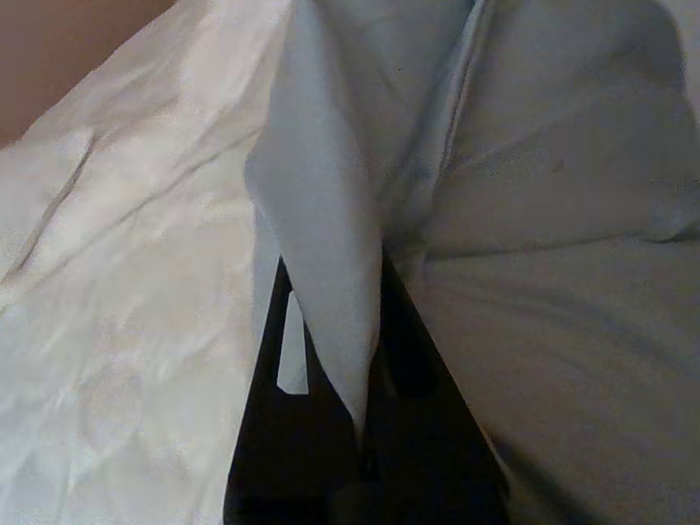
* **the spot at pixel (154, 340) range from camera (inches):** 30
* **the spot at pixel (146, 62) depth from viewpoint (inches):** 49
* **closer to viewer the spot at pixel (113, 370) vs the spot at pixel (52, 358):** spot at pixel (113, 370)
